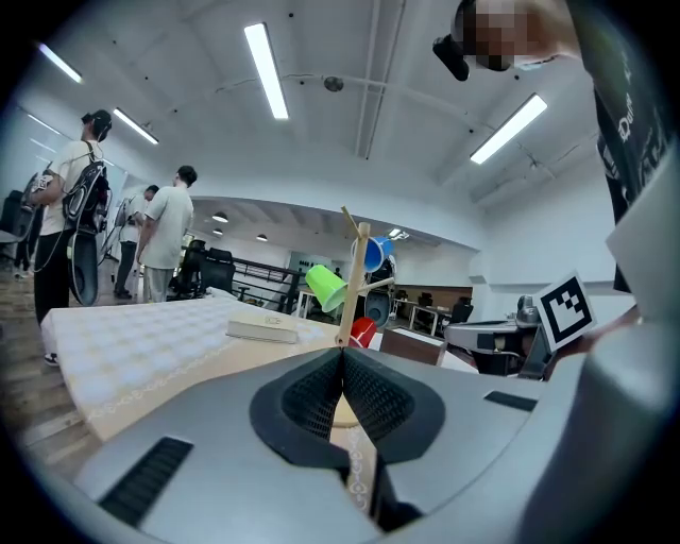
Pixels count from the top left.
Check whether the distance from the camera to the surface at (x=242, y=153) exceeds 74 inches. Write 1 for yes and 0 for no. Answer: 1
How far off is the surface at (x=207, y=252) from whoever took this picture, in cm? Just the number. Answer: 198.1
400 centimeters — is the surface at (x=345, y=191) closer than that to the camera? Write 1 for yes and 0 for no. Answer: 1
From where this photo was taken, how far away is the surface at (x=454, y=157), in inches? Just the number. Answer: 92.0
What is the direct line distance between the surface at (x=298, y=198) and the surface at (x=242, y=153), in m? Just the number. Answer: 1.941
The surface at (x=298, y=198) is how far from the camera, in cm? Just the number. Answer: 292.7
